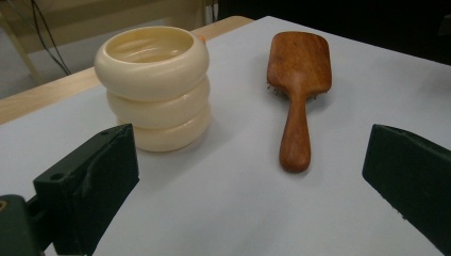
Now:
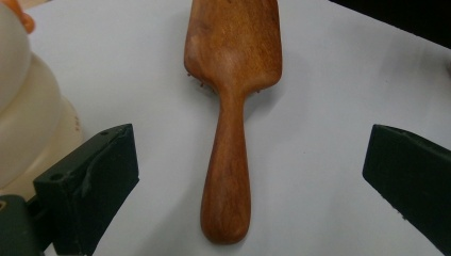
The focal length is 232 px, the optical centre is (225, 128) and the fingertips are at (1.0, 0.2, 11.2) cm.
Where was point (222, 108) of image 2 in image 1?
[292, 101]
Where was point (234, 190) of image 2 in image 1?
[300, 141]
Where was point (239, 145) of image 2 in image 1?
[303, 120]
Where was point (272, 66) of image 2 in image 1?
[325, 80]
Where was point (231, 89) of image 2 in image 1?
[297, 91]
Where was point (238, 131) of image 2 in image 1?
[303, 114]
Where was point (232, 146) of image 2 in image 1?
[299, 120]
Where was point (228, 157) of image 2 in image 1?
[296, 125]
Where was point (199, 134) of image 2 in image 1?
[275, 120]
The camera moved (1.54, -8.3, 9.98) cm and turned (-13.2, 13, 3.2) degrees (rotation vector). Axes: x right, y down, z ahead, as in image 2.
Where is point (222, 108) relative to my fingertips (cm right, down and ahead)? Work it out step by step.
In image 1: (292, 101)
Lens distortion: small
With the camera's turn undone = (292, 101) rotated by (13.2, -13, -3.2) degrees = (236, 44)
Shift in y = 44 - 108 = -64 px
Pixels from centre = 44 - 128 = -84 px
Depth = (focal length * move down - pixels from centre * move ahead) / shift = (232 * (-8.3) - (-84) * 9.98) / (-64) = (-1925.6 - (-838.32)) / (-64) = -1087.28 / (-64) = 17.0 cm
Right of the camera = (x - centre x) * depth / focal length = (222 - 225) * 17.0 / 232 = -0.2 cm
Down from the camera = (y - centre y) * depth / focal length = (108 - 128) * 17.0 / 232 = -1.5 cm
Offset = (right, down, depth) - fingertips = (-0.2, -1.5, 17.0) - (1.0, 0.2, 11.2) = (-1.2, -1.7, 5.8) cm
Is that point where the fingertips would close? no
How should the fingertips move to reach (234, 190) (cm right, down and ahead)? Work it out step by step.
In image 1: (300, 141)
Lens distortion: small
With the camera's turn undone = (300, 141) rotated by (13.2, -13, -3.2) degrees = (245, 85)
Shift in y = 85 - 190 = -105 px
Pixels from centre = 85 - 128 = -43 px
Depth = (focal length * move down - pixels from centre * move ahead) / shift = (232 * (-8.3) - (-43) * 9.98) / (-105) = (-1925.6 - (-429.14)) / (-105) = -1496.46 / (-105) = 14.3 cm
Right of the camera = (x - centre x) * depth / focal length = (234 - 225) * 14.3 / 232 = 0.6 cm
Down from the camera = (y - centre y) * depth / focal length = (190 - 128) * 14.3 / 232 = 3.8 cm
Offset = (right, down, depth) - fingertips = (0.6, 3.8, 14.3) - (1.0, 0.2, 11.2) = (-0.4, 3.6, 3.1) cm
Is that point where the fingertips would close? no
